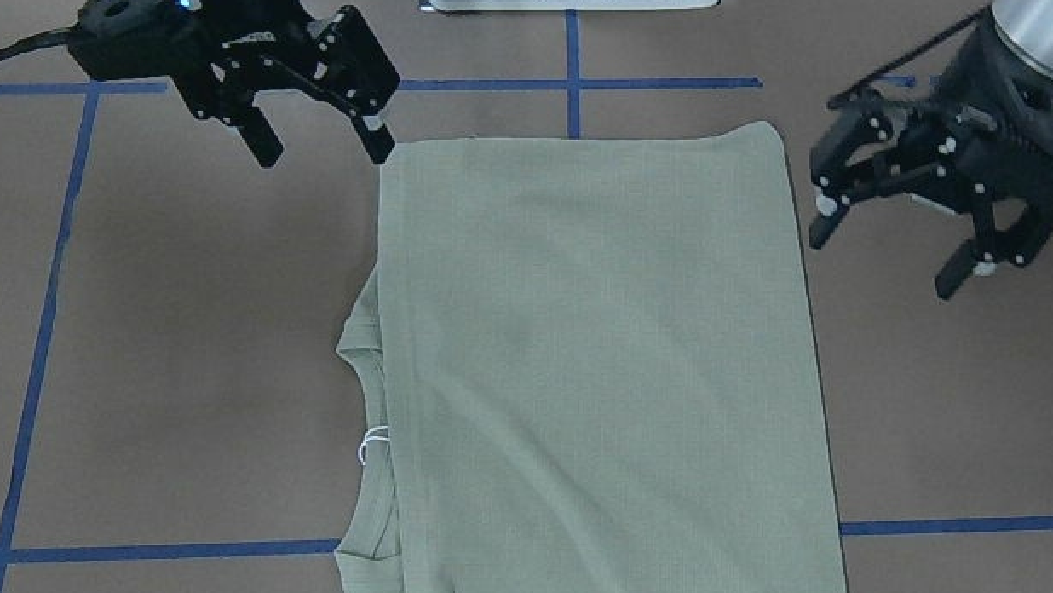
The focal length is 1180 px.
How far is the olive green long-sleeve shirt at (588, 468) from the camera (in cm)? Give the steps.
Endpoints: (346, 486), (831, 450)
Actual span ≈ 35.0 cm
Apparent span = √((831 − 346)² + (486 − 450)²) = 486 px
Depth = focal length × actual span / apparent span = 1180 × 35.0 / 486 = 85.0 cm
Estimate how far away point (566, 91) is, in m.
0.995
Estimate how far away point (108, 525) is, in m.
0.821
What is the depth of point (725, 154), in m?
0.956
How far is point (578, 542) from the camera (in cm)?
81.5
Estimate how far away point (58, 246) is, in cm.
91.4
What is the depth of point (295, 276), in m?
0.912
